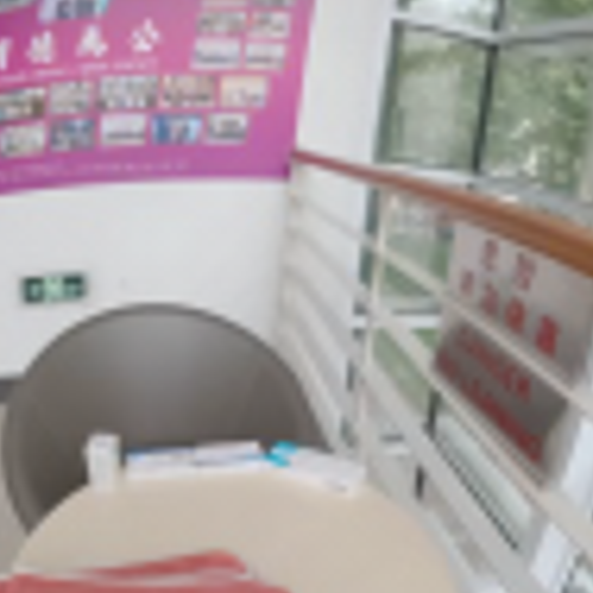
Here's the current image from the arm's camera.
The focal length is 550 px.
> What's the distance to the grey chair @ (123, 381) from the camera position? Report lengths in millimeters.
1407 mm
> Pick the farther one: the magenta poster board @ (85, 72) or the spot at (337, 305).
the spot at (337, 305)
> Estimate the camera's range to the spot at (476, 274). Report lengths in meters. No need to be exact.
0.88 m
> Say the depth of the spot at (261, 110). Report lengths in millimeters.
2439 mm
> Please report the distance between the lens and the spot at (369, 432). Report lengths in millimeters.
1452 mm
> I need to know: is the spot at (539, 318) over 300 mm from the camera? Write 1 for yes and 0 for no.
1
